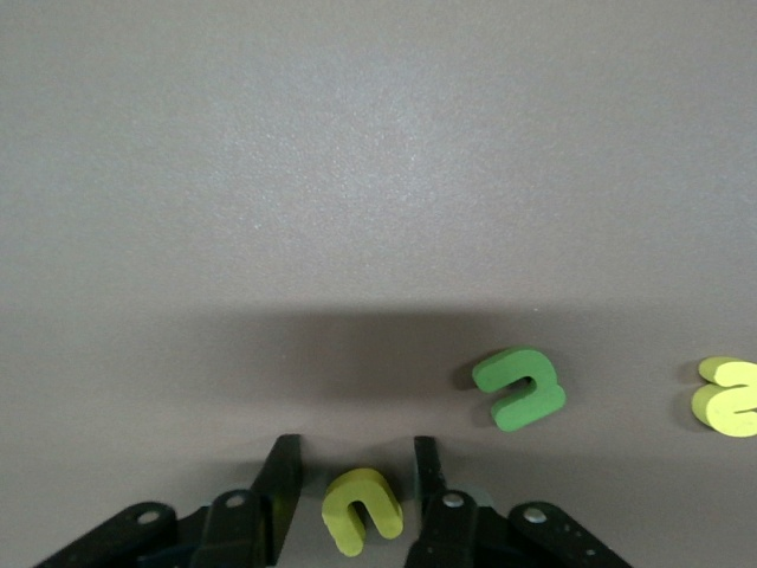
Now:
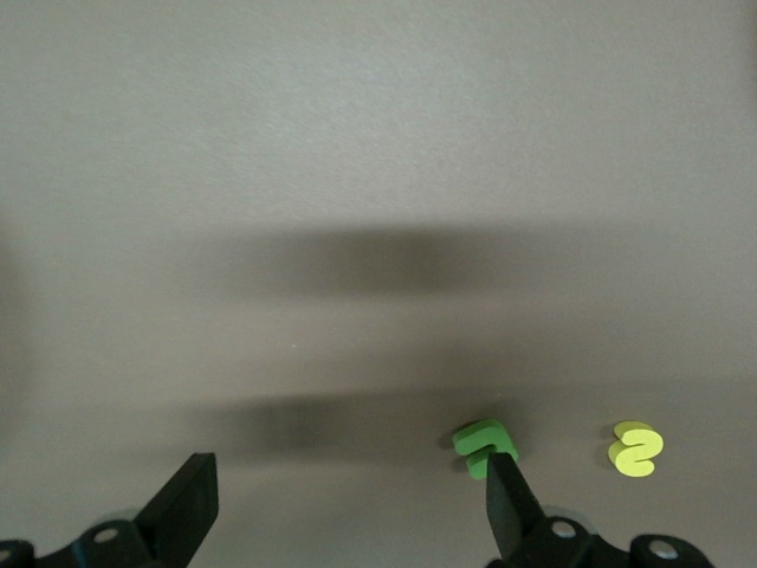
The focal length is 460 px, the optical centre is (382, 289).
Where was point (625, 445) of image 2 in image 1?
[719, 386]
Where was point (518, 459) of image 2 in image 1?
[564, 408]
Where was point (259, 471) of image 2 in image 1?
[201, 412]
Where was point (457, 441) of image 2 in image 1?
[477, 373]
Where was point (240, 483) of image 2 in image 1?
[174, 429]
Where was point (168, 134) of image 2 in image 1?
out of view
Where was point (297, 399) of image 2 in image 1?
[259, 306]
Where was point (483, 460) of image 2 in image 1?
[515, 402]
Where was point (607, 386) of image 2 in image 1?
[687, 302]
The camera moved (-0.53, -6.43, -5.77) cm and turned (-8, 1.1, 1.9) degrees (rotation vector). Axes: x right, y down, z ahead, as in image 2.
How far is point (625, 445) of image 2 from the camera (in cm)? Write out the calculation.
Match in image 1: (719, 386)
Lens distortion: small
With the camera's turn undone = (719, 386) rotated by (8, -1.1, -1.9) degrees = (702, 309)
Parallax in y = 309 - 445 = -136 px
Pixels from centre = 309 - 289 = 20 px
Depth = (focal length × move down - pixels from centre × move ahead) / parallax = (460 × (-6.43) - 20 × (-5.77)) / (-136) = (-2957.8 - (-115.4)) / (-136) = -2842.4 / (-136) = 20.9 cm
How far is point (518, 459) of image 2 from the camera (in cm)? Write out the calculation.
Match in image 1: (564, 408)
Lens distortion: small
With the camera's turn undone = (564, 408) rotated by (8, -1.1, -1.9) degrees = (552, 335)
Parallax in y = 335 - 459 = -124 px
Pixels from centre = 335 - 289 = 46 px
Depth = (focal length × move down - pixels from centre × move ahead) / parallax = (460 × (-6.43) - 46 × (-5.77)) / (-124) = (-2957.8 - (-265.42)) / (-124) = -2692.38 / (-124) = 21.7 cm
